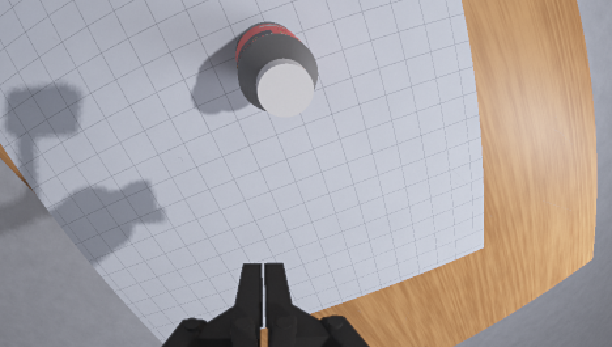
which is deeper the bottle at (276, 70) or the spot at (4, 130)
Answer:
the spot at (4, 130)
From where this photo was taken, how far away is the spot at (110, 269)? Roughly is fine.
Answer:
0.37 meters
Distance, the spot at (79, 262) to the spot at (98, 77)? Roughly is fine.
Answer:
1.08 meters
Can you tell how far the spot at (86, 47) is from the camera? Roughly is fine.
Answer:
0.26 meters
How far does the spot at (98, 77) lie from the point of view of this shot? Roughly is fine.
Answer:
0.28 meters
